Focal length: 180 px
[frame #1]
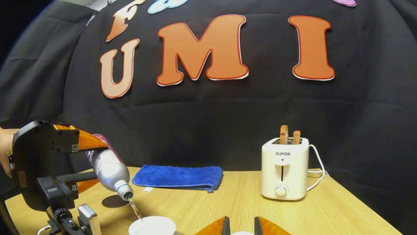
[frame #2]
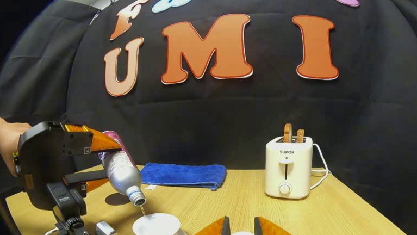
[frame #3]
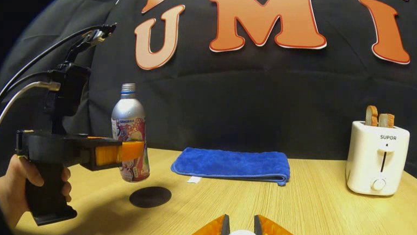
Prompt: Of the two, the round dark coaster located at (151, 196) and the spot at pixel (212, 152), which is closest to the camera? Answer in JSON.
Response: {"answer": "round dark coaster located at (151, 196)"}

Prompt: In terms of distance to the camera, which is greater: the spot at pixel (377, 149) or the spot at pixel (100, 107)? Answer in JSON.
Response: {"answer": "spot at pixel (100, 107)"}

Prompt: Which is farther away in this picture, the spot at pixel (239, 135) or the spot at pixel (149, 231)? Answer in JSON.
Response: {"answer": "spot at pixel (239, 135)"}

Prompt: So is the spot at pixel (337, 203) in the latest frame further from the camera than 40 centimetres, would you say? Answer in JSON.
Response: {"answer": false}

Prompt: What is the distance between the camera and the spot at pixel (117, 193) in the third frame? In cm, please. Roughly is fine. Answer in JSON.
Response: {"answer_cm": 32}

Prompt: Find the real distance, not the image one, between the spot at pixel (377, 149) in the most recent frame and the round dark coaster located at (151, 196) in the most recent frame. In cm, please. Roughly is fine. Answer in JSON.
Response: {"answer_cm": 46}

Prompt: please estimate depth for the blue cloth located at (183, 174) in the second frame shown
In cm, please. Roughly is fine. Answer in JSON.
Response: {"answer_cm": 59}

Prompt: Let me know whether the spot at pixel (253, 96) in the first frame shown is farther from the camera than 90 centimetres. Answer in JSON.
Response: {"answer": false}

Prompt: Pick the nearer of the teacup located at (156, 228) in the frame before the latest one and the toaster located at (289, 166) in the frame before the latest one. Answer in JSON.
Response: {"answer": "teacup"}

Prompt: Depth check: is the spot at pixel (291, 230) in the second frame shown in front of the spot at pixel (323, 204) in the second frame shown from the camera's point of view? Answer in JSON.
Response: {"answer": true}

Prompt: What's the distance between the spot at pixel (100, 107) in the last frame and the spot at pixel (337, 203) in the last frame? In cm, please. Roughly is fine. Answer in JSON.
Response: {"answer_cm": 91}

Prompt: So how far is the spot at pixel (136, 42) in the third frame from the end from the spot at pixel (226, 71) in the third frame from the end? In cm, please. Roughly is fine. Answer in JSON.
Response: {"answer_cm": 47}

